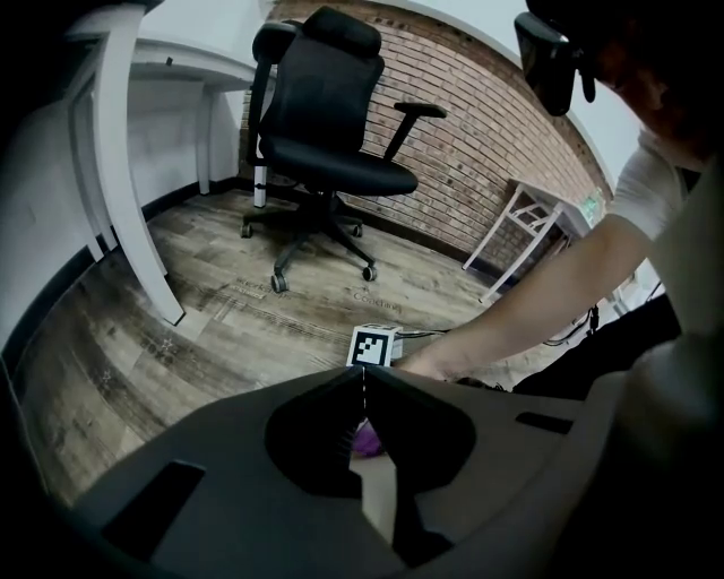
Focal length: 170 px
Question: Tell me the distance between the camera and the spot at (267, 231).
Answer: ~31.0 in.

Question: Tell me which of the spot at (411, 238) and the spot at (208, 361) is more distant from the lens.
Answer: The spot at (411, 238).

Question: Say the depth of the spot at (415, 138).
Answer: ~31.2 in.

Question: How far are the spot at (370, 216) and the spot at (415, 138) from each other?
Answer: ~22.4 in.

Question: Looking at this photo, what's the depth of the spot at (370, 216)?
Answer: ~44.6 in.

Question: Is it the spot at (348, 287) or the spot at (251, 153) that's closer to the camera?
Answer: The spot at (251, 153).

Question: Could you work out the distance between the spot at (267, 231) and the spot at (411, 238)?
Answer: ~36.8 in.

